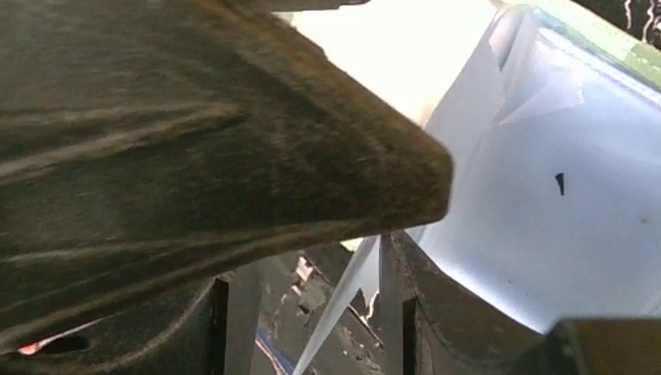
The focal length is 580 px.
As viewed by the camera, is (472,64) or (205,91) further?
(472,64)

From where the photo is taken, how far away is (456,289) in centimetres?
9.8

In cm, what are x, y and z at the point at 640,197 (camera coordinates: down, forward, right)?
(0.2, 12.4, 6.8)

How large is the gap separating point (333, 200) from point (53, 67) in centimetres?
3.9

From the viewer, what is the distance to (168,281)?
81mm

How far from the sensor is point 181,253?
82 mm

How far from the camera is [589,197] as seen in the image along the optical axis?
13.2cm

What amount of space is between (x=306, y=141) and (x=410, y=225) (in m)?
0.023

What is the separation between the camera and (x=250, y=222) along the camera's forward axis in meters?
0.081

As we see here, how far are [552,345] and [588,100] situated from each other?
0.102 meters

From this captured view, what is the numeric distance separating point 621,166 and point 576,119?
0.014m

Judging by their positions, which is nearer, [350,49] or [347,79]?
[347,79]

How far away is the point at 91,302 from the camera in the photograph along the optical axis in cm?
7.7

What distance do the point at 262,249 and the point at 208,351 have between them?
22 mm

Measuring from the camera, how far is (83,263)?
0.259 feet

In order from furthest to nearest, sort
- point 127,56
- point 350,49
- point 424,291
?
1. point 350,49
2. point 424,291
3. point 127,56

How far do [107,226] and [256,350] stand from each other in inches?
9.20

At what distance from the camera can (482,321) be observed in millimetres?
83

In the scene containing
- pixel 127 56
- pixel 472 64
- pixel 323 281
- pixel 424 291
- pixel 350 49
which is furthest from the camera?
pixel 323 281

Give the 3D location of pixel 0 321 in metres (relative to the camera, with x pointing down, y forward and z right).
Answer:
(0.017, 0.074, -0.042)

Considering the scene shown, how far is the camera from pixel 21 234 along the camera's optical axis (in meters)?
0.076

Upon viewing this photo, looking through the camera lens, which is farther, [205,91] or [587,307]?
[587,307]

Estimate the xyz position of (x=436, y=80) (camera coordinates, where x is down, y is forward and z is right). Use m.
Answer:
(-0.030, 0.160, 0.030)
